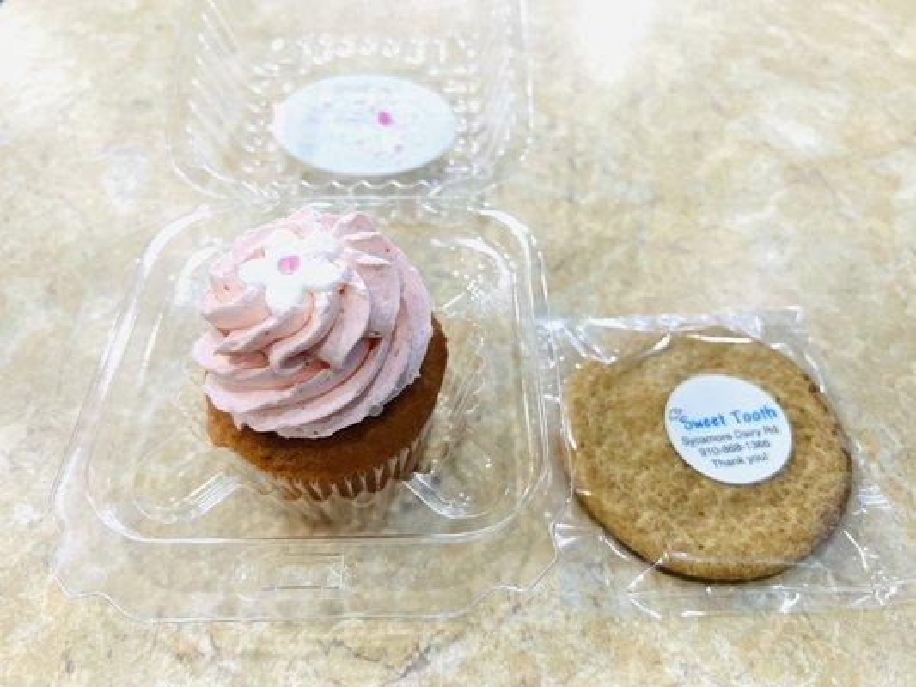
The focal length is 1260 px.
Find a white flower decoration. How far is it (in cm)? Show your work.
Location: (294, 268)
Edges: (243, 280), (339, 255)
Span in pixels = √((339 - 243)² + (280 - 255)²) = 99 px
Real span ≈ 2.6 cm
Depth = focal length · real span / span in pixels = 1260 · 2.6 / 99 = 33.1 cm
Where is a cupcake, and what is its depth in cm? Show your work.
Location: (320, 356)
Edges: (299, 212), (341, 497)
Span in pixels = √((341 - 299)² + (497 - 212)²) = 288 px
Real span ≈ 7.6 cm
Depth = focal length · real span / span in pixels = 1260 · 7.6 / 288 = 33.2 cm
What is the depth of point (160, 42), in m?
0.501
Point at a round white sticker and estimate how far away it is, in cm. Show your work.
Location: (365, 126)
Edges: (274, 124), (456, 126)
Span in pixels = √((456 - 274)² + (126 - 124)²) = 182 px
Real span ≈ 6.6 cm
Depth = focal length · real span / span in pixels = 1260 · 6.6 / 182 = 45.7 cm
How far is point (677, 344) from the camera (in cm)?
39.1
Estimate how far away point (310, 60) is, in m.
0.488
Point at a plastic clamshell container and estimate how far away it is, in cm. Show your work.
Location: (253, 540)
Edges: (57, 514), (557, 390)
Span in pixels = √((557 - 57)² + (514 - 390)²) = 515 px
Real span ≈ 14.6 cm
Depth = focal length · real span / span in pixels = 1260 · 14.6 / 515 = 35.7 cm
